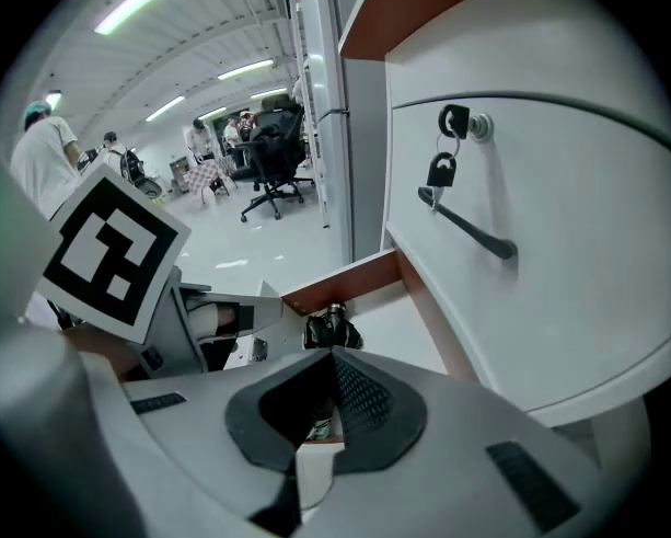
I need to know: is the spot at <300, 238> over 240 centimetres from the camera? no
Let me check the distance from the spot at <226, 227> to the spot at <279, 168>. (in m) 0.849 metres
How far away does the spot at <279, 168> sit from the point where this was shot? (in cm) 125.9 centimetres
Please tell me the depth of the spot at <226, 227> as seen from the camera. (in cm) 153.4 centimetres
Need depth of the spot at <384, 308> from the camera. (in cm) 34.5 centimetres
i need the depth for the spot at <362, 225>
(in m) 0.632 metres
